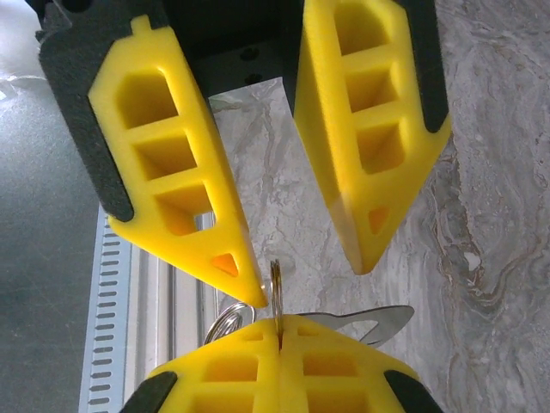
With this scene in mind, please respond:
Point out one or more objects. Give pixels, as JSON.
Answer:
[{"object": "slim silvery key", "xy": [371, 316]}, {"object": "smaller ring", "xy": [225, 323]}, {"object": "keyring", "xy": [275, 288]}]

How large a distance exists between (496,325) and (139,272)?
38.5 centimetres

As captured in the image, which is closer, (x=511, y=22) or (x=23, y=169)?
(x=23, y=169)

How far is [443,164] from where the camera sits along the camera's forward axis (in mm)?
433

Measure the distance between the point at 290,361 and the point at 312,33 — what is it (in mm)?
67

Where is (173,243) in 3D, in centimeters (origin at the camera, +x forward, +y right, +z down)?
(7.2, -2.2, 0.8)

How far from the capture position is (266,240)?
14.98 inches

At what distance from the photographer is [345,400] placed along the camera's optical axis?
0.195ft

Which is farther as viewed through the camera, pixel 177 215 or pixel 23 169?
pixel 23 169

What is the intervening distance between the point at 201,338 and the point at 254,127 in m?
0.26

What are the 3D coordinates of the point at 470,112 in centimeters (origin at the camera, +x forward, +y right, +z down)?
(47.2, 27.5, -13.4)

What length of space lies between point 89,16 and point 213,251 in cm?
5.3

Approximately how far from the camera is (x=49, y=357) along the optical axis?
12.67 inches

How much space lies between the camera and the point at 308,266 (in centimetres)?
37.1

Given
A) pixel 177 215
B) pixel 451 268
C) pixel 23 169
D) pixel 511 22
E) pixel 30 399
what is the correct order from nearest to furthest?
1. pixel 177 215
2. pixel 30 399
3. pixel 451 268
4. pixel 23 169
5. pixel 511 22

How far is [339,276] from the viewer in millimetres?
368

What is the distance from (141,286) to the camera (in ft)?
1.16

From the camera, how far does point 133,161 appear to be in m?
0.07
